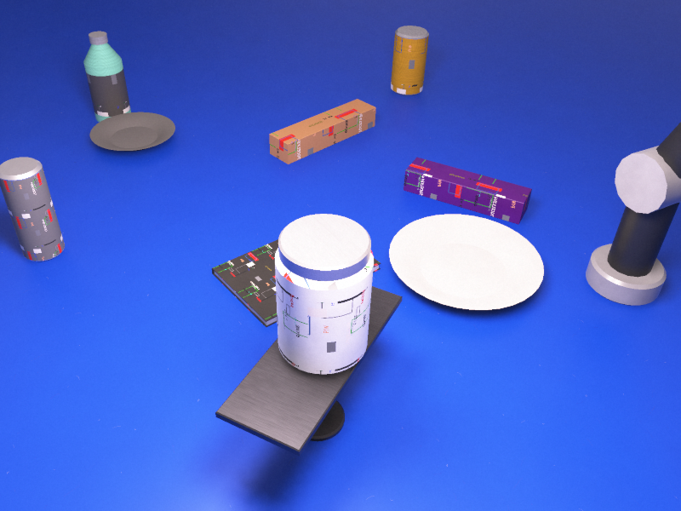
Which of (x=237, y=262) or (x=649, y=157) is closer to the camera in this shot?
(x=649, y=157)

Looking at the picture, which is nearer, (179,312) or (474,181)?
(179,312)

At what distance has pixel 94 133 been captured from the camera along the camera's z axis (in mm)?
1131

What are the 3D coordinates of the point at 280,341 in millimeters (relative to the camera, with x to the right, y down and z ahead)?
(-55, 79, 599)

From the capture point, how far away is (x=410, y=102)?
130.2 cm

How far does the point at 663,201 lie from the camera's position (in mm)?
739

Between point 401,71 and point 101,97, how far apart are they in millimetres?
566

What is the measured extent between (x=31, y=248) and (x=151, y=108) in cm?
47.4

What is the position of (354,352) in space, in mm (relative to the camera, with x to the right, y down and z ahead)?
(13, 87, 588)

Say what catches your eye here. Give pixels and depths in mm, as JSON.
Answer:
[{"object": "can", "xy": [31, 209], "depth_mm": 823}, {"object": "jar", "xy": [323, 292], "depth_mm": 529}]

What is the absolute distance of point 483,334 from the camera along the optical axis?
79.6 centimetres

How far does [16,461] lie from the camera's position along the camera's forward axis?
63.8 centimetres

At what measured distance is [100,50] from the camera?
1.12 metres

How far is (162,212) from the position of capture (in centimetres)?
97.7

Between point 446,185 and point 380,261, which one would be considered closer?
point 380,261

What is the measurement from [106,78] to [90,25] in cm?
54.4

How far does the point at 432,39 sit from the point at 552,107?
1.348 ft

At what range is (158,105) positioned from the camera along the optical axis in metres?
1.26
